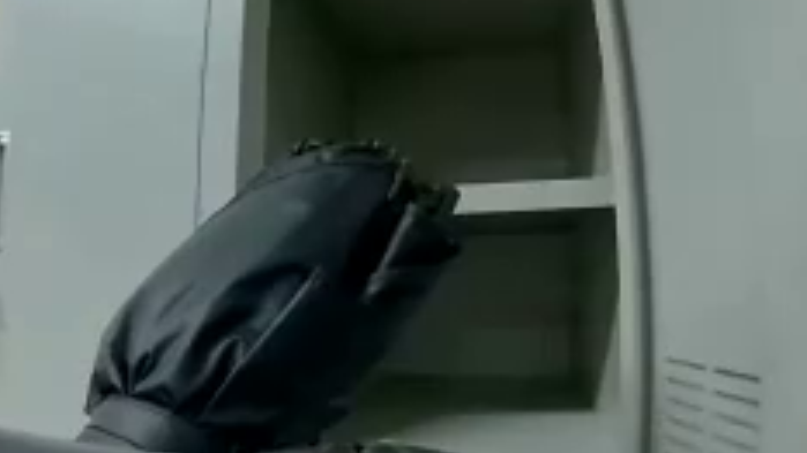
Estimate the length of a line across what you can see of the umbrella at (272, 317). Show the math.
Actual size ~ 7.2 cm
Edges: (175, 250), (361, 378)
Size in pixels = sqrt((361 - 175)**2 + (378 - 250)**2) = 226 px
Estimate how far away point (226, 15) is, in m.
0.38
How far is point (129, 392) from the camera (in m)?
0.14
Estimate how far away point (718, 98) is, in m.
0.23
